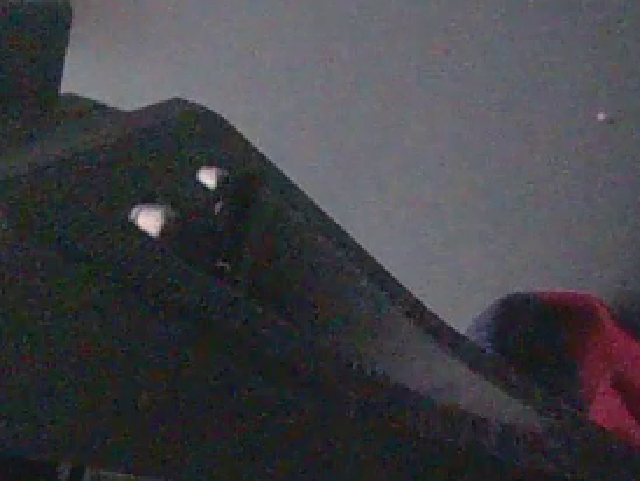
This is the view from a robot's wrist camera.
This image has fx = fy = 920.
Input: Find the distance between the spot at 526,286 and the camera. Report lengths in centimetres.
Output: roughly 15.8 centimetres
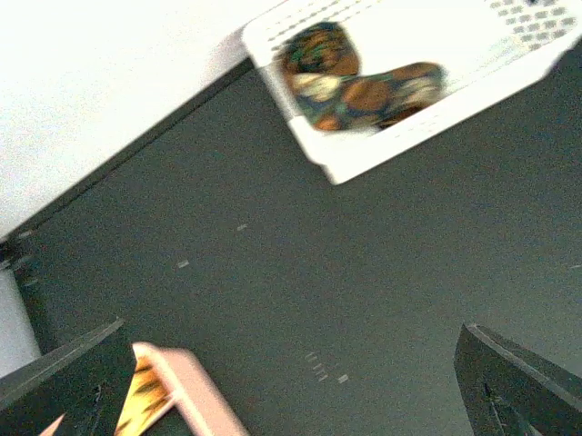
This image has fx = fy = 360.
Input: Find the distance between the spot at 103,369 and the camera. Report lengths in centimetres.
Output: roughly 8.3 centimetres
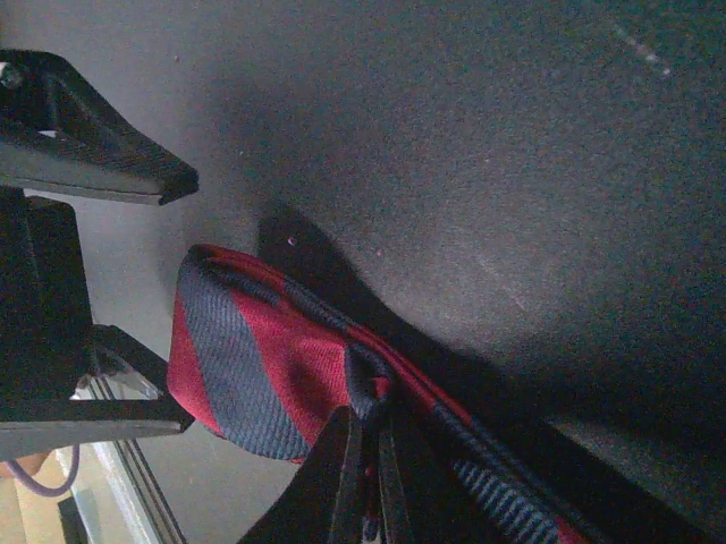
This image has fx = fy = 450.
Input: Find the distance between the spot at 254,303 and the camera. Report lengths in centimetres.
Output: roughly 10.0 centimetres
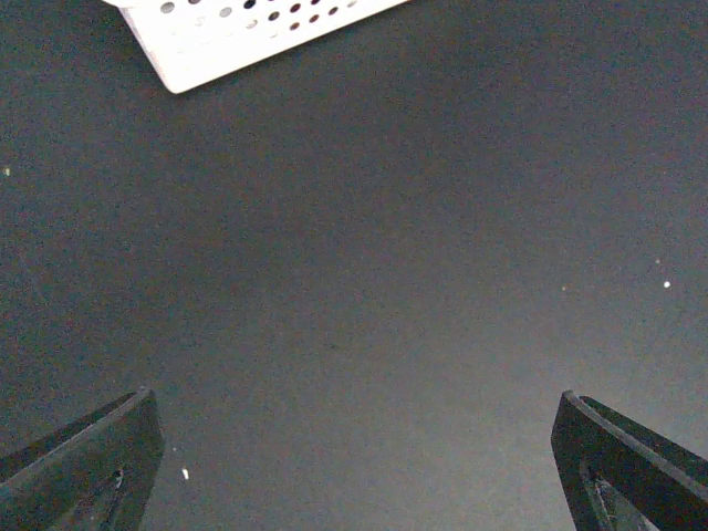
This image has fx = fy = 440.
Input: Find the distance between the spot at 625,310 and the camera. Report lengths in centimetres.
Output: roughly 29.4 centimetres
